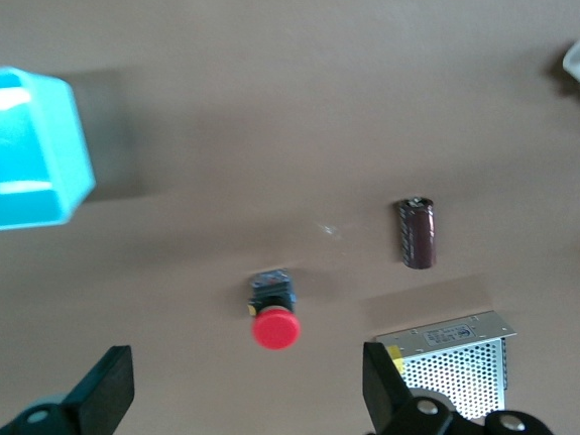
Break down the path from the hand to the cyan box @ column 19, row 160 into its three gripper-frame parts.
Left 21.1 cm, up 8.5 cm and forward 18.0 cm.
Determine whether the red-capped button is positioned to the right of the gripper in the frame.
Yes.
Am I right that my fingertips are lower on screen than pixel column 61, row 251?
Yes.
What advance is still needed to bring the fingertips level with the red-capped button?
14.9 cm.
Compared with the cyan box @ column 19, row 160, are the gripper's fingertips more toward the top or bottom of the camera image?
Bottom.
